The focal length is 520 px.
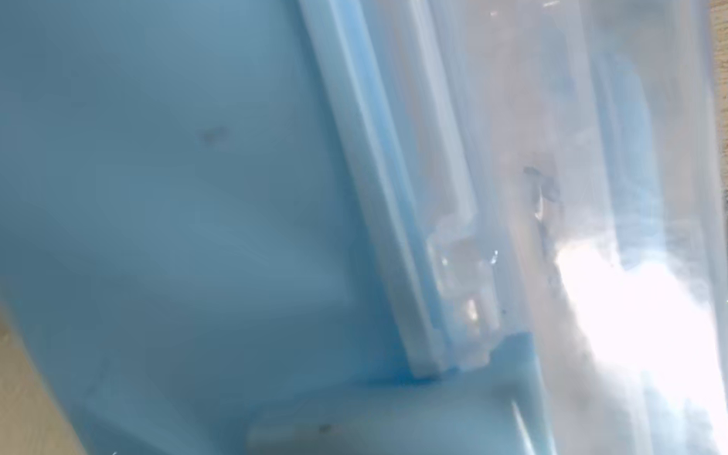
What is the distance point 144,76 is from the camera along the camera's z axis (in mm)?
78

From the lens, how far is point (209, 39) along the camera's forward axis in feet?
0.25

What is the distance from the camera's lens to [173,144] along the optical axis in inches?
3.16

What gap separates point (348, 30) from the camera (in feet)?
0.24

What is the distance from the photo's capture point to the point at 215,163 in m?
0.08

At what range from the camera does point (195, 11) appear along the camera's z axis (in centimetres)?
7.4

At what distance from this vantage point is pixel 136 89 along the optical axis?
7.9cm

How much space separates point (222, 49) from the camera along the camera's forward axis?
7.5cm

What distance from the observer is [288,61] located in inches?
2.95
